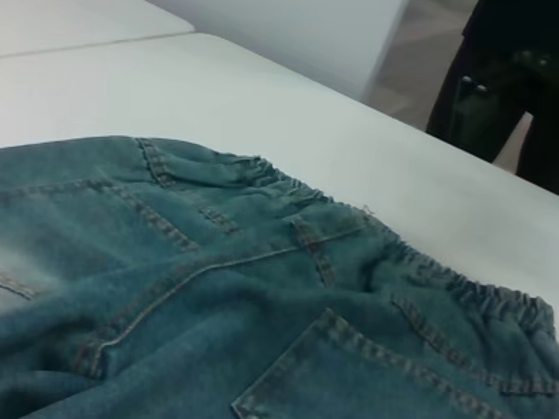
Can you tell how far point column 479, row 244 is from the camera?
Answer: I'd say 67.5 cm.
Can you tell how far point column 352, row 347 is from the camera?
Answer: I'd say 46.2 cm.
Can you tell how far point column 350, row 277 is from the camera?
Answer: I'd say 51.4 cm.
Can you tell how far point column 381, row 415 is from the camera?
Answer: I'd say 42.0 cm.
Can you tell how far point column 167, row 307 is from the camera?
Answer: I'd say 41.1 cm.
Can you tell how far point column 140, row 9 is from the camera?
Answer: I'd say 96.7 cm.
